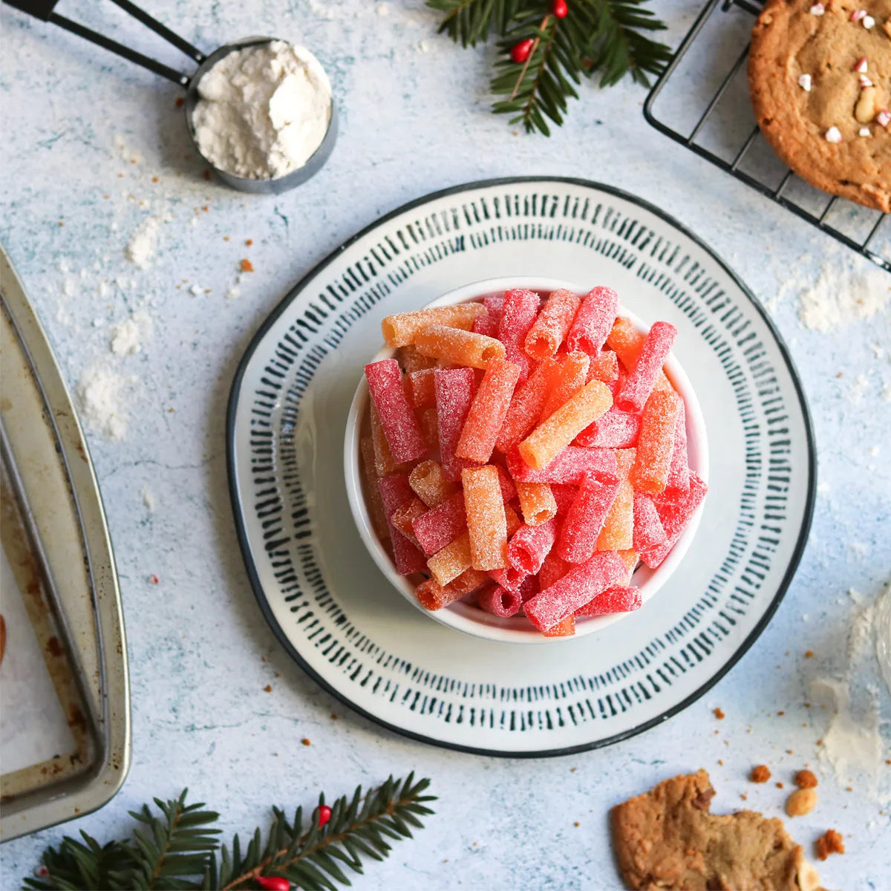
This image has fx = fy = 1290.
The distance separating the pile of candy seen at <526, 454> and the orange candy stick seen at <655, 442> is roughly 46mm.
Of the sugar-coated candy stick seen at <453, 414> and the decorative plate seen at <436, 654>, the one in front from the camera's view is the sugar-coated candy stick.
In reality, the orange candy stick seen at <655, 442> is 12mm wide.
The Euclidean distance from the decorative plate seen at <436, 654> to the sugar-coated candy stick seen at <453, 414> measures 124mm.
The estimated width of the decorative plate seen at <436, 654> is 221mm.
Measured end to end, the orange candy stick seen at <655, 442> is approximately 35mm.
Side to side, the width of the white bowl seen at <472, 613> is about 125mm.
